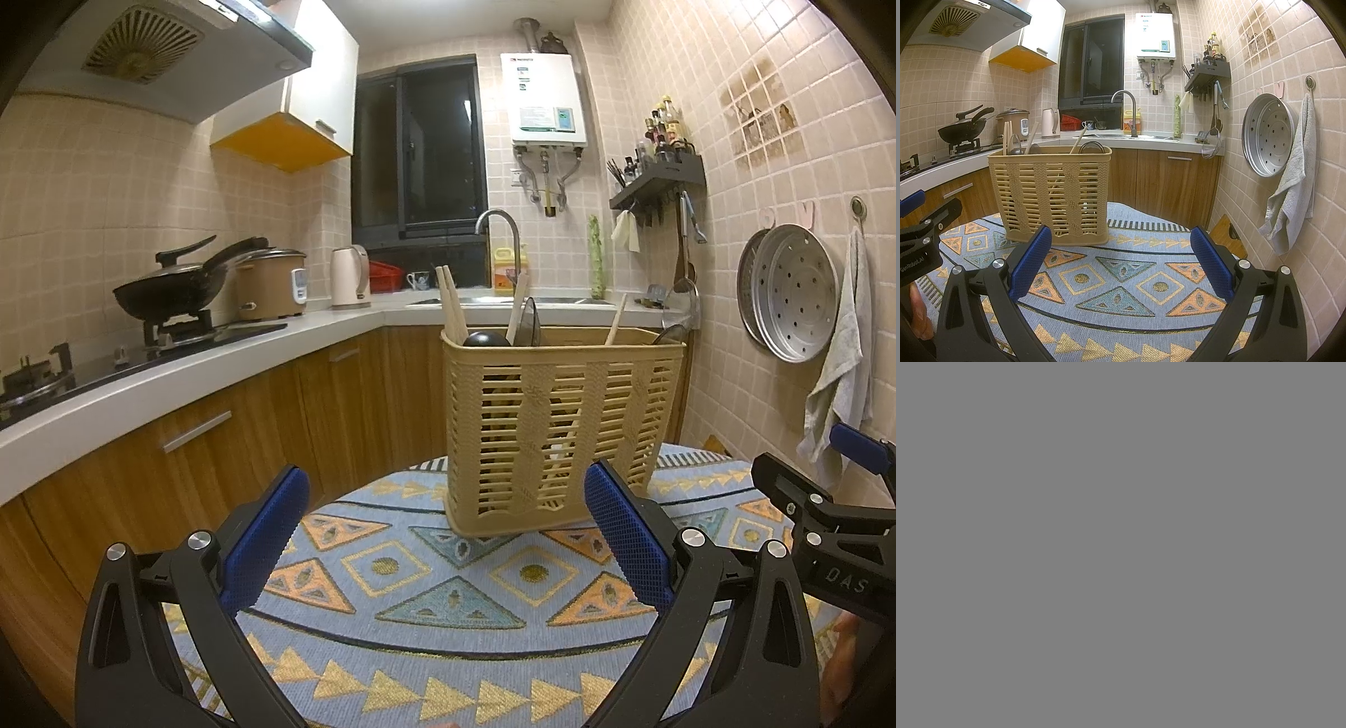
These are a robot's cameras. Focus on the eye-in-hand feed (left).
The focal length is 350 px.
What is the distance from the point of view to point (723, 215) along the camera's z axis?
0.66m

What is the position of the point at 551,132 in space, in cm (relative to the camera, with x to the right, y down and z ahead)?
(45.2, -104.8, 120.3)

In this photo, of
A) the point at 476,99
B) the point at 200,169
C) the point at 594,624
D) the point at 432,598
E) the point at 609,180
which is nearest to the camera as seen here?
the point at 594,624

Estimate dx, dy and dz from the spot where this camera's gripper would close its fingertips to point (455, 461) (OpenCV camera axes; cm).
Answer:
(0.5, 2.8, 10.3)

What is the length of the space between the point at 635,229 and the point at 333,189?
52.07 inches

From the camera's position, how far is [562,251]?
4.815 feet

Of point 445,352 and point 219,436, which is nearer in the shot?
point 445,352

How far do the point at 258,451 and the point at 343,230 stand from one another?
1.33 m

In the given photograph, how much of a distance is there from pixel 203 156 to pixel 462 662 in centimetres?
144.9

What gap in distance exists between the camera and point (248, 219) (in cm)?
112.4

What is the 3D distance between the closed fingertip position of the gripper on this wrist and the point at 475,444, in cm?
9.4

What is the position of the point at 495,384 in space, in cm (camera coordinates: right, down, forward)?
(2.9, 0.8, 20.9)

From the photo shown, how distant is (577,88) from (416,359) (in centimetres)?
144.2

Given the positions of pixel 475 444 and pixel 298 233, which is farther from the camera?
pixel 298 233

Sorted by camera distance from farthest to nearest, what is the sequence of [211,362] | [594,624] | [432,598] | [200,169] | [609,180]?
[609,180] > [200,169] > [211,362] > [432,598] > [594,624]

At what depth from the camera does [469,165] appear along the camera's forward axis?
4.868 ft

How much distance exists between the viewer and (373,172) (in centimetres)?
159.2

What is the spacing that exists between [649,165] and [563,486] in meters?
0.99

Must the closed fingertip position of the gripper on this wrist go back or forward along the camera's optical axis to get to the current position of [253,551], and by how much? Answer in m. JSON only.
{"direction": "back", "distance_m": 0.062}

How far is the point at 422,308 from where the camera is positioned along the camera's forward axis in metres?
1.08

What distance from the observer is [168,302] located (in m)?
0.55

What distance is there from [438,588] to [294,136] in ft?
4.57

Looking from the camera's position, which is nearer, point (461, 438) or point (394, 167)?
point (461, 438)

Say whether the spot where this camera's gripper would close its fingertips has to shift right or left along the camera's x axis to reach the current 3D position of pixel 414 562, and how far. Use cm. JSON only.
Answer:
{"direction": "left", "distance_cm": 2.4}

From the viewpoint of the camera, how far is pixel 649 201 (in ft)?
3.32

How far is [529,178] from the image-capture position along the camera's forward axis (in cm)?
138.8

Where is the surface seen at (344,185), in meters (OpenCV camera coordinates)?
(-0.526, -0.943, 1.510)
